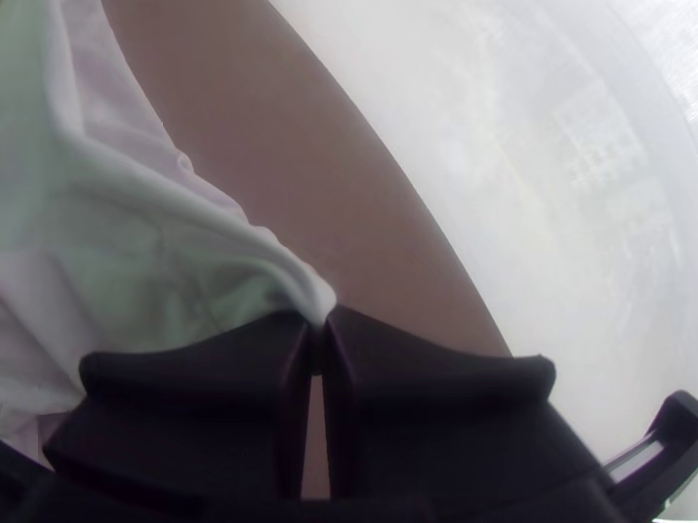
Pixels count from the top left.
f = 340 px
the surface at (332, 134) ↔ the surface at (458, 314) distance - 18.8 cm
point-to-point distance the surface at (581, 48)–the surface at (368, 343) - 38.8 cm
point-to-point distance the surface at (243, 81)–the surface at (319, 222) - 14.9 cm
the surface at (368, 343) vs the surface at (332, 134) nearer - the surface at (368, 343)
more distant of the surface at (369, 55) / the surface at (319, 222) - the surface at (369, 55)
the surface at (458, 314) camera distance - 27.5 cm
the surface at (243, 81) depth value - 25.9 cm
